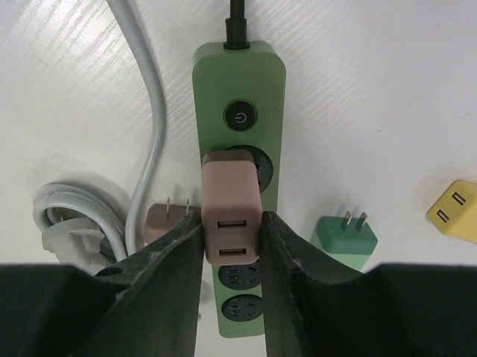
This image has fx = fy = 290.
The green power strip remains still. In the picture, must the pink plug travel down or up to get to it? up
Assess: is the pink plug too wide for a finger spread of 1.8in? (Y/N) N.
